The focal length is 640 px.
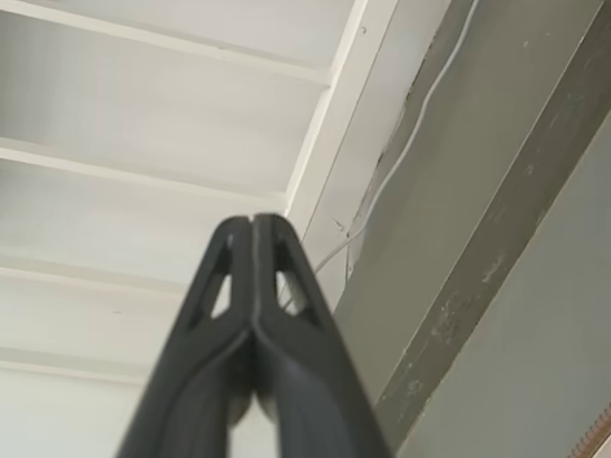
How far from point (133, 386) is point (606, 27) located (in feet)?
2.755

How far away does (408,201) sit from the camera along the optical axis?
925 millimetres

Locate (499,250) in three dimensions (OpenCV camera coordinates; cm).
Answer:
(22.2, 2.4, 77.2)

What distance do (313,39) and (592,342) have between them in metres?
0.576

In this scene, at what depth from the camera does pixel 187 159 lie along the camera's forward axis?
1.062 metres

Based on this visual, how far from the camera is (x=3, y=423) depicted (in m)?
0.972

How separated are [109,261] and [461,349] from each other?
1.990 feet

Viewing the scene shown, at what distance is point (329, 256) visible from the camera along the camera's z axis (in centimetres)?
110.9

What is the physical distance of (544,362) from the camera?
0.720 metres

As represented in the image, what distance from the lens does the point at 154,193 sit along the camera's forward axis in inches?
42.41

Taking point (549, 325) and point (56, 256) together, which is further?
point (56, 256)

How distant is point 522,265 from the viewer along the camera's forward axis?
774 mm

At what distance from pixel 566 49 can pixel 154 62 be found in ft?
1.910

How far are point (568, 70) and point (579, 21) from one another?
0.159 ft

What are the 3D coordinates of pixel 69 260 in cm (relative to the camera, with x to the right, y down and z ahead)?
(-41.7, 5.8, 108.5)

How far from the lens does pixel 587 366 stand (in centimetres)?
66.3

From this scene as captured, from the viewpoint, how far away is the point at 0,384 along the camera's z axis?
978 millimetres

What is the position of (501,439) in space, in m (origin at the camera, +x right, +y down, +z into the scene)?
(0.220, 0.239, 0.767)

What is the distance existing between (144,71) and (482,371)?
644 millimetres

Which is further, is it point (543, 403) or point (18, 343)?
point (18, 343)

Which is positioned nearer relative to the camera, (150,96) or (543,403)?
(543,403)
